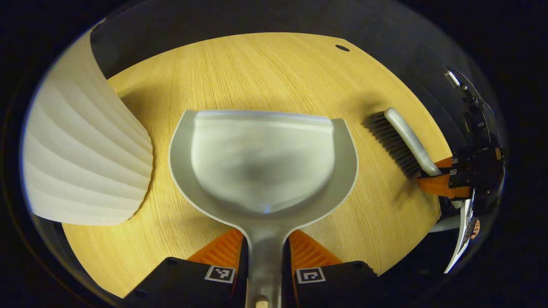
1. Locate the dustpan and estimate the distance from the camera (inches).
(263, 164), 6.4 inches
